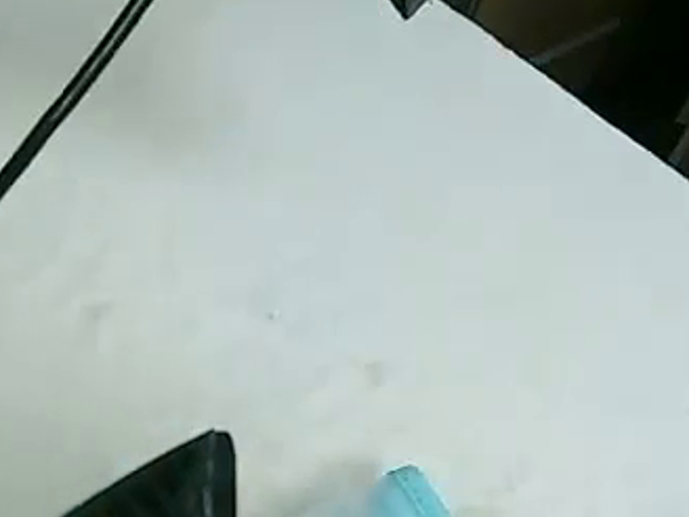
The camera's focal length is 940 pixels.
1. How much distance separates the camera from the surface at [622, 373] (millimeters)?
about 412 mm
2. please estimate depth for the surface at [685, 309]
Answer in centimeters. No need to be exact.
about 45 cm
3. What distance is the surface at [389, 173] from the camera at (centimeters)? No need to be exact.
about 47 cm
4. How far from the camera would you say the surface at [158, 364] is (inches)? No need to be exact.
about 14 in
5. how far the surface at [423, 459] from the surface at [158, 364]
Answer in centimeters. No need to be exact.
about 11 cm
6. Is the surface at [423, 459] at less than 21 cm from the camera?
nope
